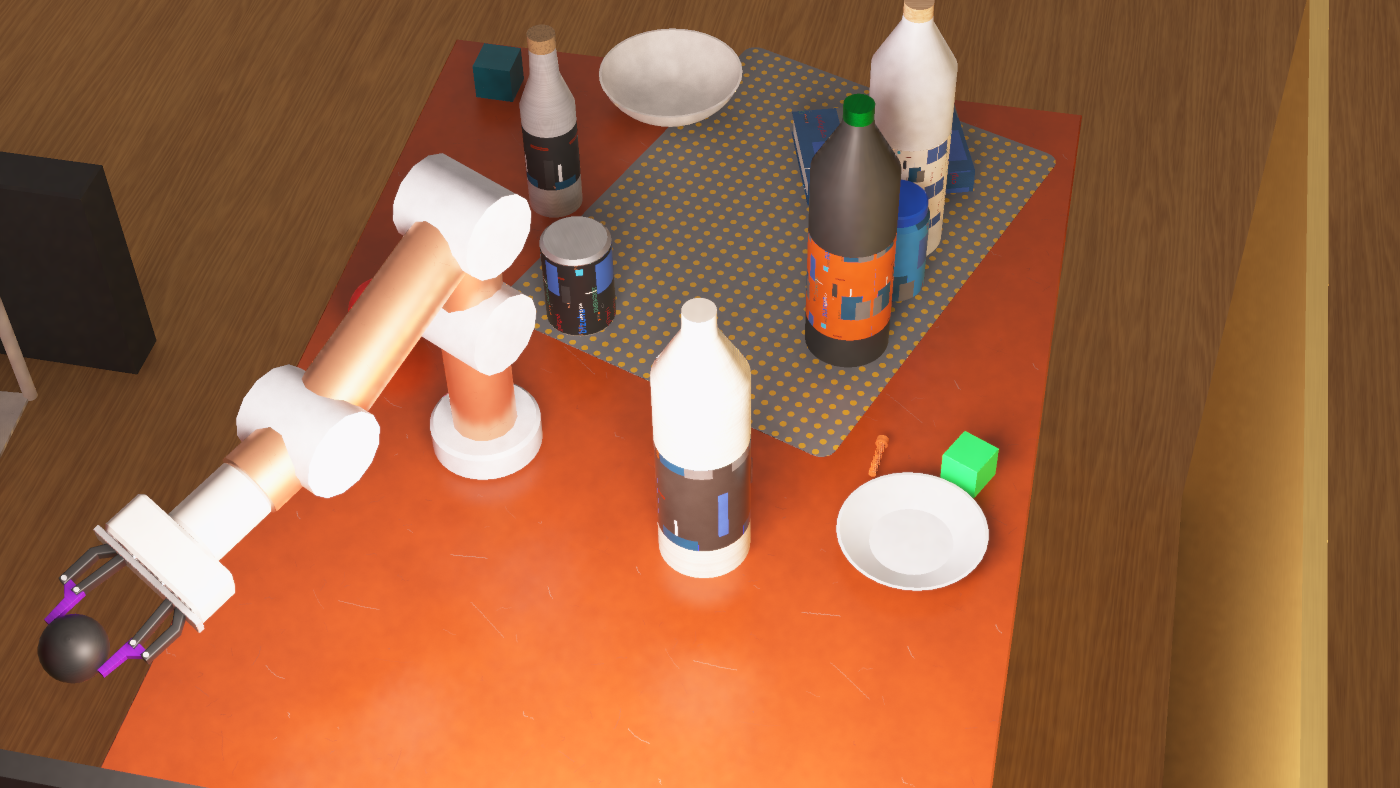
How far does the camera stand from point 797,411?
6.595 feet

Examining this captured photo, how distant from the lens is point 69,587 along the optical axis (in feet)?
5.385

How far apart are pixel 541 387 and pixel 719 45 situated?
1.803ft

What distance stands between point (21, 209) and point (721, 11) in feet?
4.422

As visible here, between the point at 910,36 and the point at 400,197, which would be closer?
the point at 400,197

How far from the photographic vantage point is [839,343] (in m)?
2.027

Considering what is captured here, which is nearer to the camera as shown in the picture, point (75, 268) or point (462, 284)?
point (462, 284)

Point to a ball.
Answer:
(73,648)

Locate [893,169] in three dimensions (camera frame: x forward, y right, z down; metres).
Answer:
(1.892, 0.185, -0.214)

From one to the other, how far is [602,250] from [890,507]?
1.298 ft

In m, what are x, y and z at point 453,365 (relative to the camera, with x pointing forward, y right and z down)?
(1.873, -0.233, -0.027)

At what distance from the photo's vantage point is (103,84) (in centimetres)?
345.4

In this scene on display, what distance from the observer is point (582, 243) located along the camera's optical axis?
2024 mm

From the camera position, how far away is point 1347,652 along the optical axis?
2594 mm

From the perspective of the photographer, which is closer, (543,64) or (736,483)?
(736,483)

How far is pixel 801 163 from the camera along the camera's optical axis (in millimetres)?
2260

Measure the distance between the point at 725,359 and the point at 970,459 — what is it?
33.7 centimetres

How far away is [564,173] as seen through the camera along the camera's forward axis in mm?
2175
